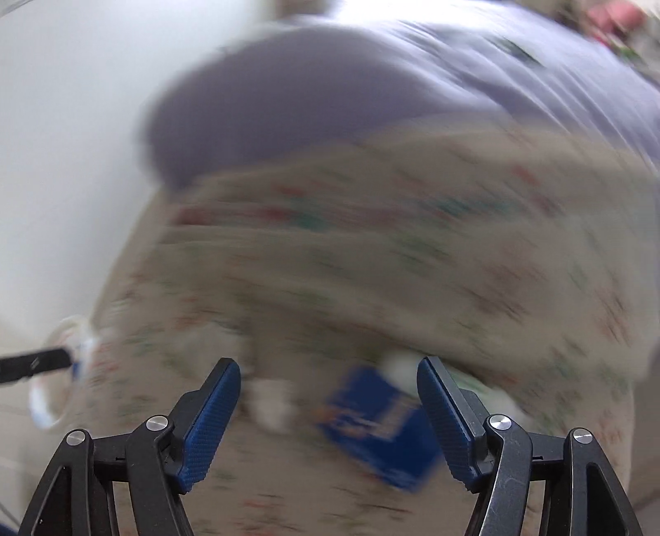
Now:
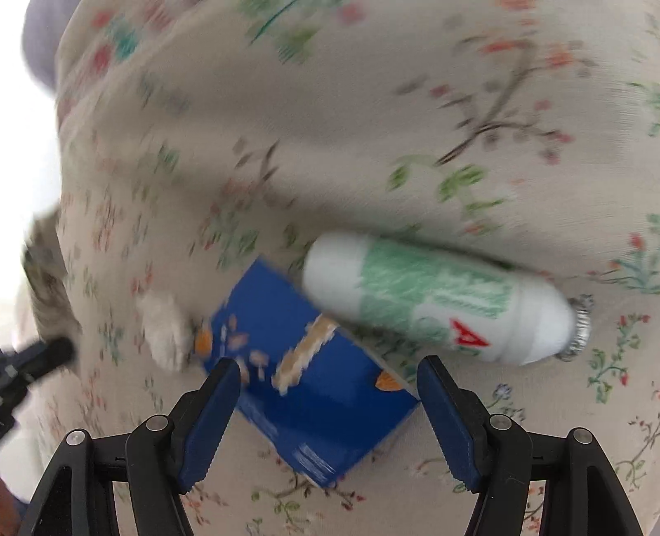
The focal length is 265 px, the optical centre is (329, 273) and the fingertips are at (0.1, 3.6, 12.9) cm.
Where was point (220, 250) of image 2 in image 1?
[325, 357]
